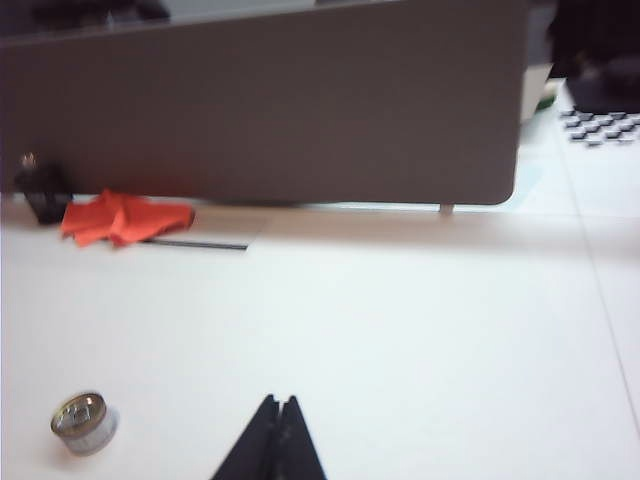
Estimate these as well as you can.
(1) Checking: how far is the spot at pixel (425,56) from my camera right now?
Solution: 0.613 m
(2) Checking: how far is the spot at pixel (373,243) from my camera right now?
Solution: 0.730 m
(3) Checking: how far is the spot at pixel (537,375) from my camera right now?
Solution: 0.488 m
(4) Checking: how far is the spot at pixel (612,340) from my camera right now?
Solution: 0.512 m
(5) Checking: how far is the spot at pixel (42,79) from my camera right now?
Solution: 0.820 m
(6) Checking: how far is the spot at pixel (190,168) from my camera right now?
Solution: 0.852 m
